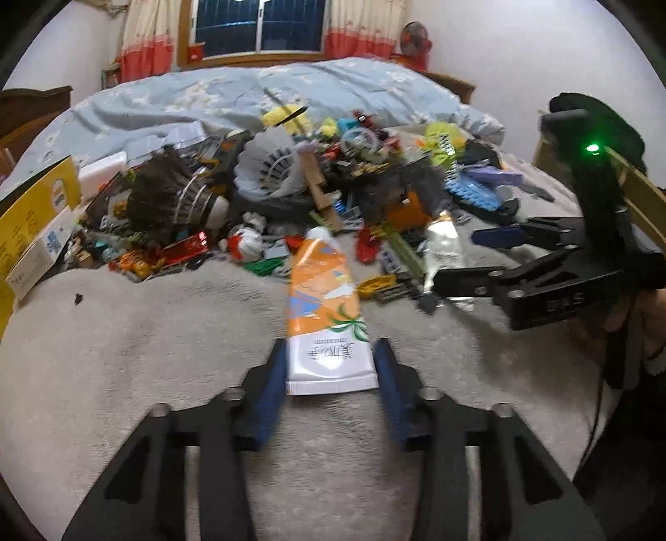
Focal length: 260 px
(1) How far away does the surface at 195,418 sit from the point where this was shot?
Solution: Roughly 6.7 centimetres.
(2) Can you tell how far the surface at 275,379 is from the camera?
Solution: Roughly 9.3 centimetres.
(3) Would the surface at 416,137 be farther from the viewpoint than the surface at 150,234? Return a boolean.
Solution: True
(4) the depth at the surface at 501,150?
Solution: Roughly 65.6 centimetres.
